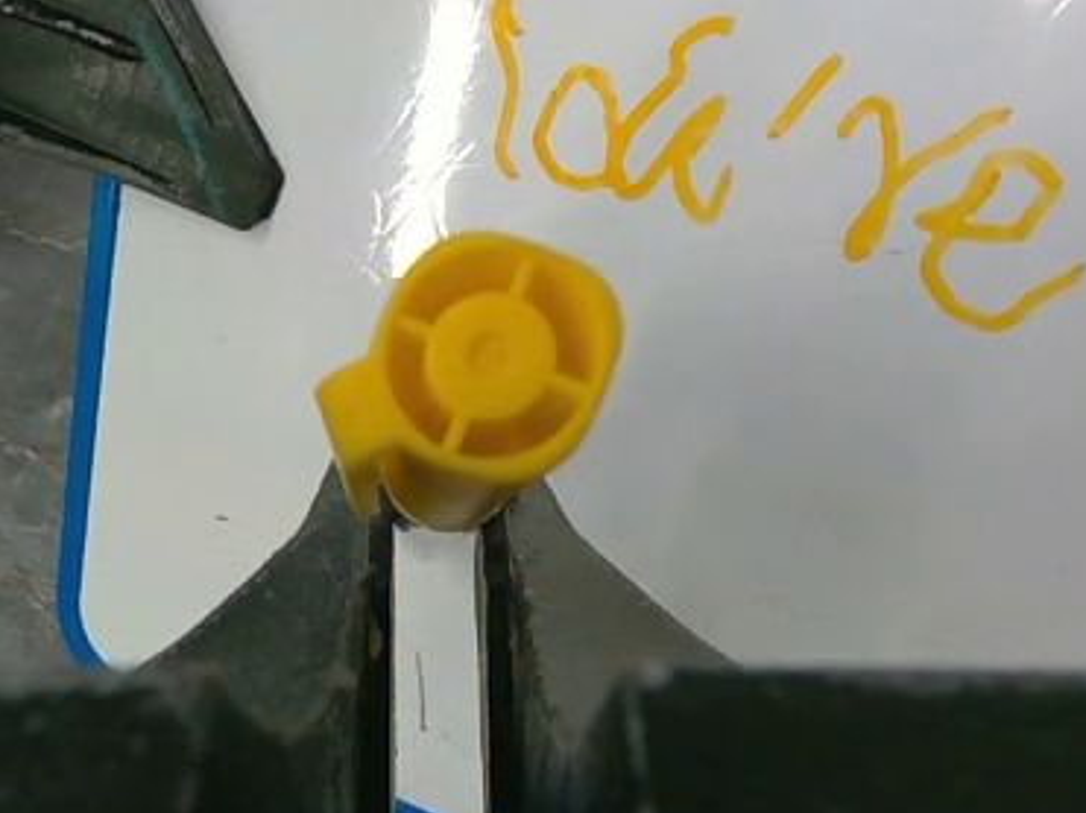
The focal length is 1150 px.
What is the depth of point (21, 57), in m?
0.213
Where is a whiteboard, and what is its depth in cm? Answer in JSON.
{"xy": [985, 399], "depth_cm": 17.9}
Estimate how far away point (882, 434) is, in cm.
18.6
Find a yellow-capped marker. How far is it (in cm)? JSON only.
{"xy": [478, 384], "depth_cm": 6.9}
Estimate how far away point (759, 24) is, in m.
0.180
